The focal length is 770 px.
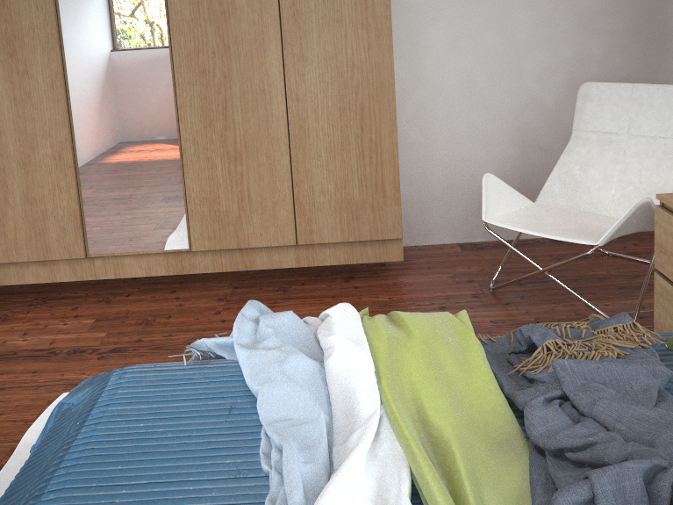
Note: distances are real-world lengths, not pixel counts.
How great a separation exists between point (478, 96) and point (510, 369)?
6.72 feet

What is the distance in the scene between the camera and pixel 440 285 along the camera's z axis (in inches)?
130

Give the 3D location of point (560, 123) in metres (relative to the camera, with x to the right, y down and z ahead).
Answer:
(1.08, -0.62, 3.64)

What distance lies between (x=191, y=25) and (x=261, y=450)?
1.87m

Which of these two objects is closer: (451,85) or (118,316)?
(118,316)

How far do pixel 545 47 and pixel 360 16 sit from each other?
109cm

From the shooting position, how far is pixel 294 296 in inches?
129

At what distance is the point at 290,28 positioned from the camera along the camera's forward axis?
293 cm

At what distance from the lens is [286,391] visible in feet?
5.61

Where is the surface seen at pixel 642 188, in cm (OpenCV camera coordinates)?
(121, -25, 303)

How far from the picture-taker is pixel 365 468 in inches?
57.7

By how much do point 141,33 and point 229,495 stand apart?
2029 mm

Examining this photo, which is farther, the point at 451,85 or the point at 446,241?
the point at 446,241

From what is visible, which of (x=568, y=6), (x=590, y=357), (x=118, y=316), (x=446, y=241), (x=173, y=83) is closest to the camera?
(x=590, y=357)

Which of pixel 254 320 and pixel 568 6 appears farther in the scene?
pixel 568 6

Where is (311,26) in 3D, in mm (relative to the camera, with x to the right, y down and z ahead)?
(-97, -885, 2929)

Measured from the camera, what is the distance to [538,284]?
3.23 metres

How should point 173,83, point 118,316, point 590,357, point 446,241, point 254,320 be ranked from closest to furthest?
point 590,357, point 254,320, point 173,83, point 118,316, point 446,241

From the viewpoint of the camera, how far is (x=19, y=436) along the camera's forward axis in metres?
2.36

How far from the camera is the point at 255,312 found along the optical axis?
6.80 ft

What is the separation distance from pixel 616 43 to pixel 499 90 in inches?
23.2

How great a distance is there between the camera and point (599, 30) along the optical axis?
11.5 feet

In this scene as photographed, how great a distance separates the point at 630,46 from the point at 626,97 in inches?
22.3
